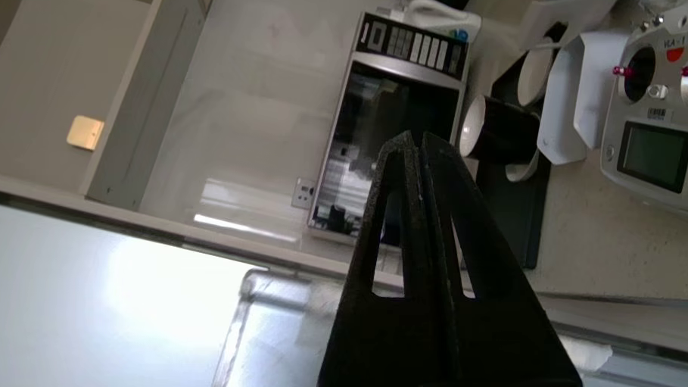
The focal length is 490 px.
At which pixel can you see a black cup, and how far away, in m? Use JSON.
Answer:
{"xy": [500, 128], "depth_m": 0.668}

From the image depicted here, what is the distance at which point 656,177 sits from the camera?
1.218 ft

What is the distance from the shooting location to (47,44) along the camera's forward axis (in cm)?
132.1

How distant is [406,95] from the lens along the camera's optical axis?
1063 mm

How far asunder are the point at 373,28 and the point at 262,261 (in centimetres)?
59.0

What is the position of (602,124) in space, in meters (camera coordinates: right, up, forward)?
(0.272, 0.072, 0.494)

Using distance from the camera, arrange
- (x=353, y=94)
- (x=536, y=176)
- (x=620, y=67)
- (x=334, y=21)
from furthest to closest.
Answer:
(x=334, y=21), (x=353, y=94), (x=536, y=176), (x=620, y=67)

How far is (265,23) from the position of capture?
4.754 ft

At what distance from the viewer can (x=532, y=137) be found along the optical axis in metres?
0.677

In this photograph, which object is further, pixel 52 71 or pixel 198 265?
pixel 52 71

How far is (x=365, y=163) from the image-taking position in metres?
1.028

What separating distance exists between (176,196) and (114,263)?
0.634 m

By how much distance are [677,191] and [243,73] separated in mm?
1249

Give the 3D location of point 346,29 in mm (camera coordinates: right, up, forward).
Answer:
(8, 504, 1478)

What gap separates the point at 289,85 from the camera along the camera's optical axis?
1434 millimetres

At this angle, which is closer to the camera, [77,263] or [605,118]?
[605,118]

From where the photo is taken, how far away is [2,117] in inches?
50.41

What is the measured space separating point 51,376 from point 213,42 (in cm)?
99.0

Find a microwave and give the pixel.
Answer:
(389, 132)
